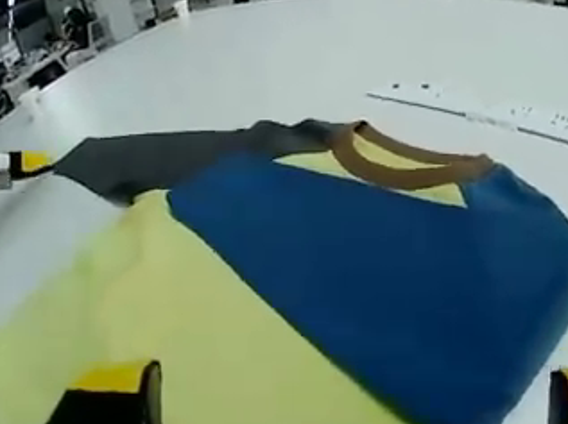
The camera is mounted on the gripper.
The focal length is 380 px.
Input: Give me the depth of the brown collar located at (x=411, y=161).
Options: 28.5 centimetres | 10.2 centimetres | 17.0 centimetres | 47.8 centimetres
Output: 28.5 centimetres
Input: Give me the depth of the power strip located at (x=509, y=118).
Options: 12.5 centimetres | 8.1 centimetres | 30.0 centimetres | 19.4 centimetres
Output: 30.0 centimetres
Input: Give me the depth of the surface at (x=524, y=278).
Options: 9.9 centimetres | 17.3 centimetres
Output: 17.3 centimetres
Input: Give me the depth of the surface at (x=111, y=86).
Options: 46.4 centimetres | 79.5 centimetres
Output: 79.5 centimetres
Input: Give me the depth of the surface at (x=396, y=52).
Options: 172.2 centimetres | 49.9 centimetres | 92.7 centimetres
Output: 49.9 centimetres
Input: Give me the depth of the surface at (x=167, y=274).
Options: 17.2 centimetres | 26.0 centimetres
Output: 26.0 centimetres
